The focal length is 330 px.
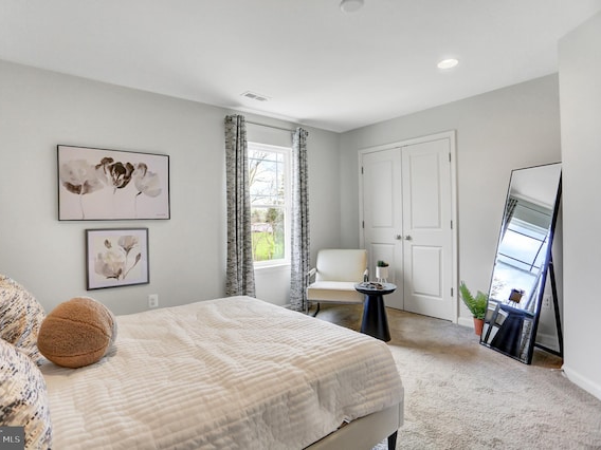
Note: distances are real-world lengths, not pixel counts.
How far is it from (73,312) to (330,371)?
3.88ft

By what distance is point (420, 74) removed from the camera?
10.2 ft

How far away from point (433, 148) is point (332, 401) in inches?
139

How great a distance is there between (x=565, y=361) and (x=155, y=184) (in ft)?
12.8

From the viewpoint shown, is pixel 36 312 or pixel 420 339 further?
pixel 420 339

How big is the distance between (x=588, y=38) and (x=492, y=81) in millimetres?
1024

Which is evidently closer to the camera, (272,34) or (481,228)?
(272,34)

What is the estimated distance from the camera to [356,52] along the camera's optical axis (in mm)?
2647

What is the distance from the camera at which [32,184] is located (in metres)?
2.68

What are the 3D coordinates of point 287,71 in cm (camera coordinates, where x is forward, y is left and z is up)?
(296, 12, 139)

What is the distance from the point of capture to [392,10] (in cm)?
212

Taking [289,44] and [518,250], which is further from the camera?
[518,250]

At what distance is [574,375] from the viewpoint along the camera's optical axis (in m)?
2.50

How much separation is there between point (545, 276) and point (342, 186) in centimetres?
291

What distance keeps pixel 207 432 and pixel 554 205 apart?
3.25 meters

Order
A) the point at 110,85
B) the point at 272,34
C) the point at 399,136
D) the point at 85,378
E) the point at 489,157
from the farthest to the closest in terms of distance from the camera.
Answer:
the point at 399,136, the point at 489,157, the point at 110,85, the point at 272,34, the point at 85,378

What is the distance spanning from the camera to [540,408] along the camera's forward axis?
7.09 feet

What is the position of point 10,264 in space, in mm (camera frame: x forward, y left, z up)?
(2578, 2344, -320)

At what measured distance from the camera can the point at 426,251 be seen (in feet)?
13.9

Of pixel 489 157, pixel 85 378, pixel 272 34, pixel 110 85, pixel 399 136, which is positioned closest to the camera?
pixel 85 378

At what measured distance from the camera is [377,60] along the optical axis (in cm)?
281

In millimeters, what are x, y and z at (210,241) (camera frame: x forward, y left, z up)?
(3702, 1030, -186)

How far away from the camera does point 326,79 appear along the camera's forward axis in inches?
125
